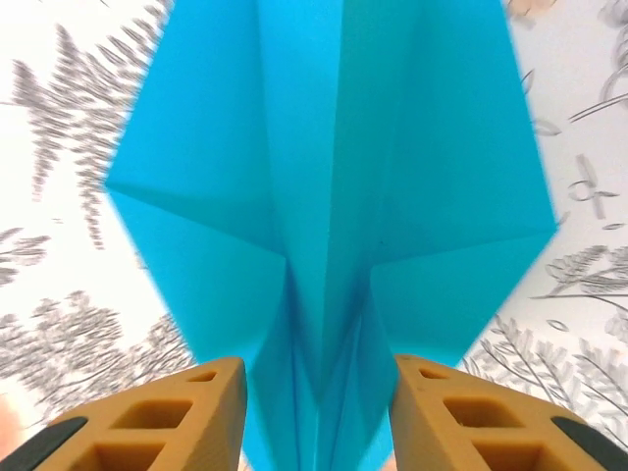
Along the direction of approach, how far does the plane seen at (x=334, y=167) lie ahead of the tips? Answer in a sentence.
Ignoring sideways offset, the plane seen at (x=334, y=167) is ahead of the fingertips along the approach axis by 31 millimeters.

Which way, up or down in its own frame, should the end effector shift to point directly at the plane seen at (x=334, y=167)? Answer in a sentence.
In the gripper's frame, pointing straight at the plane seen at (x=334, y=167) requires the gripper to move up.

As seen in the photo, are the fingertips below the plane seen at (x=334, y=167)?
Yes.

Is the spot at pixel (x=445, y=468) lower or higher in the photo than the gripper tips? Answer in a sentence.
The spot at pixel (x=445, y=468) is lower in the photo.

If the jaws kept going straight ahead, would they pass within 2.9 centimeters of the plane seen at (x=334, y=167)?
no

